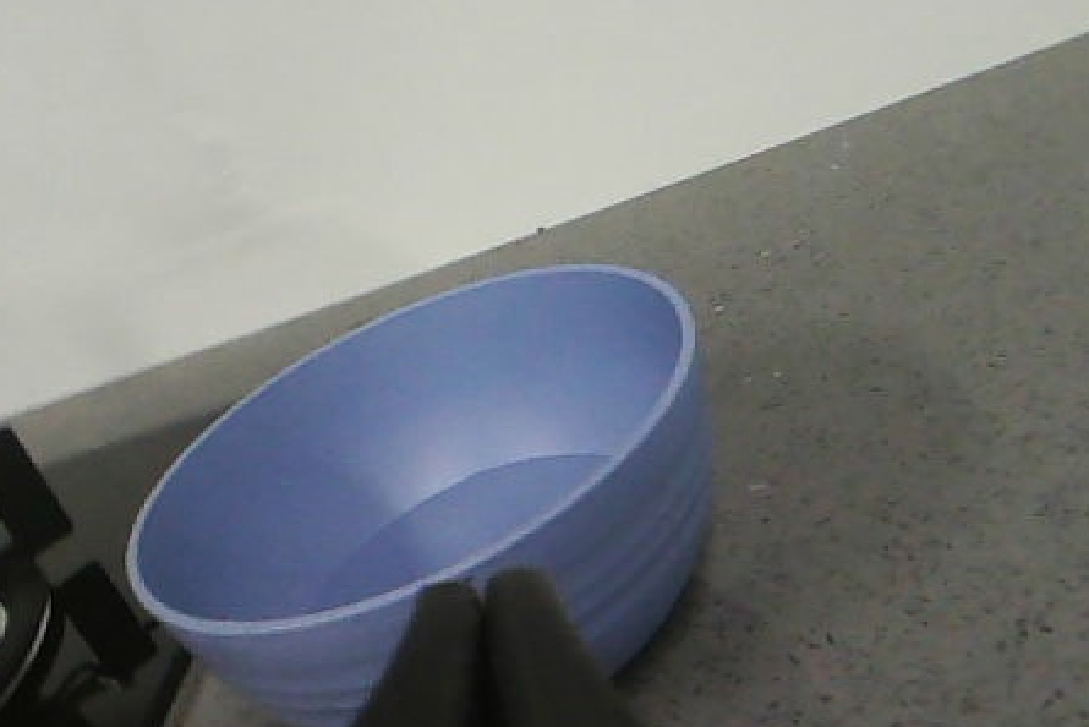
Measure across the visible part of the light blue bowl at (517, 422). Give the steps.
Physical size ≈ 13.5 cm
Edges: (128, 570), (708, 439)
Size in pixels = √((708 - 128)² + (570 - 439)²) = 595 px
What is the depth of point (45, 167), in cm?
60.8
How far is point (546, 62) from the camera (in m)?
0.570
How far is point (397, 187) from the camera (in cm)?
60.1
